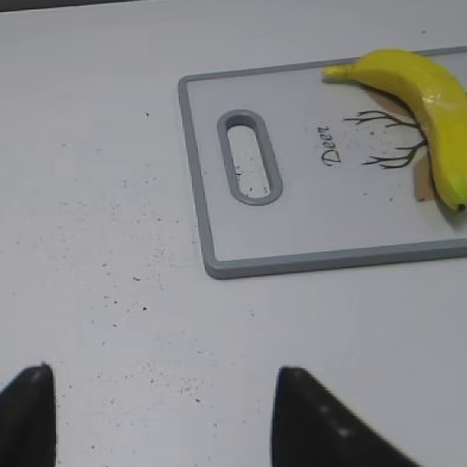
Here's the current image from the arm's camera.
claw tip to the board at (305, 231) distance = 0.321 m.
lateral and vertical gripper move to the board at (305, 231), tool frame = Right: 0.104 m / down: 0.060 m.
